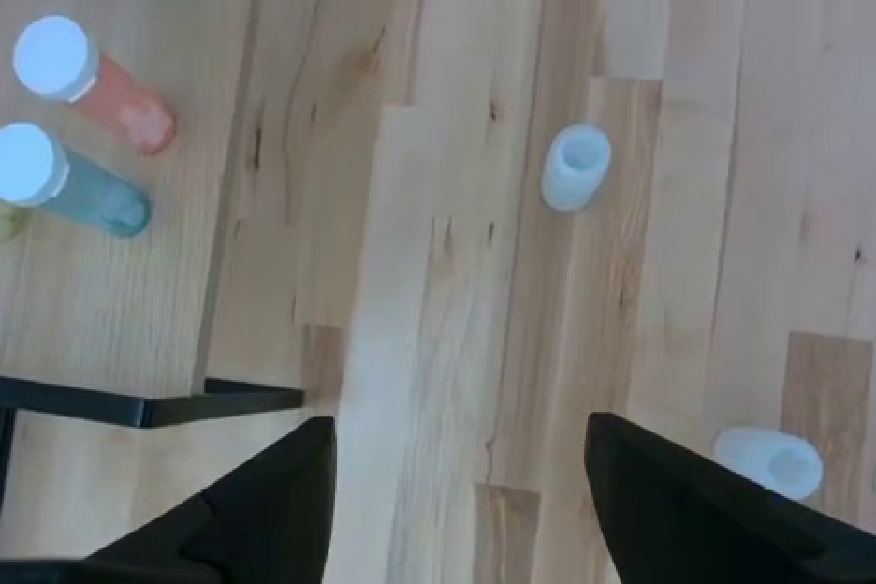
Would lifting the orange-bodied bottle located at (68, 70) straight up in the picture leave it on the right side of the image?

no

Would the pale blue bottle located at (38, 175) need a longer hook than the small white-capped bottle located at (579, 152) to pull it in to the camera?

no

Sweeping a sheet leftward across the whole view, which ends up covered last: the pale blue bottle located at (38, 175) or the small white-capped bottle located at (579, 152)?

the pale blue bottle

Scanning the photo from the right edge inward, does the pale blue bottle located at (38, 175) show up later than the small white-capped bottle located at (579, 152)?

yes

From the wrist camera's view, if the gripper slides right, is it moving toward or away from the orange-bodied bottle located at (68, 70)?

away from

